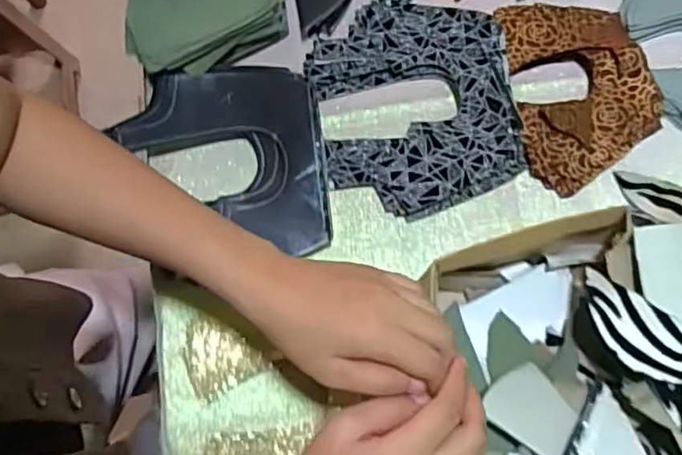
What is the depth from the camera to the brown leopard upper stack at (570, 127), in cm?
59.4
